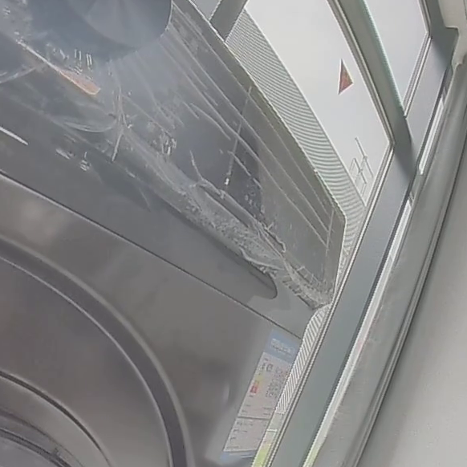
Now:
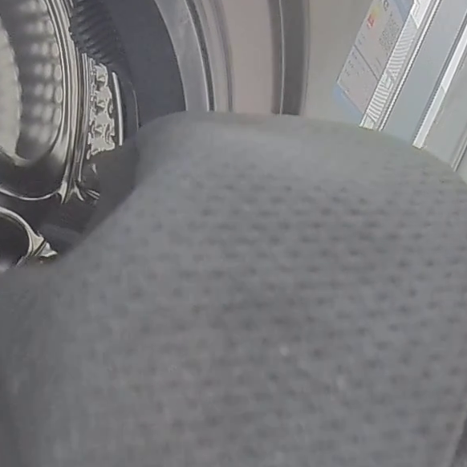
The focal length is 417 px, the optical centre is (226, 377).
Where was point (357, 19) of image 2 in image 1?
[238, 396]
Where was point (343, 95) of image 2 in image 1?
[231, 452]
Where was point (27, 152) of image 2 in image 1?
out of view
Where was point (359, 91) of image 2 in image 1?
[249, 438]
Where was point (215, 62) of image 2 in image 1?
out of view
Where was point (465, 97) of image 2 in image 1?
[403, 288]
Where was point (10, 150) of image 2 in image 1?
out of view
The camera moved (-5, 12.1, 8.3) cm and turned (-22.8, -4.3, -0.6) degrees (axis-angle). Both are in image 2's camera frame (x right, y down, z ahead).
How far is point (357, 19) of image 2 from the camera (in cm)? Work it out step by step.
Same point in image 1: (238, 396)
Lens distortion: too large to triangulate
Depth ≈ 20.8 cm
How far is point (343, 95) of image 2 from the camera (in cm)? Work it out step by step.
Same point in image 1: (231, 452)
Lens distortion: too large to triangulate
Depth ≈ 24.9 cm
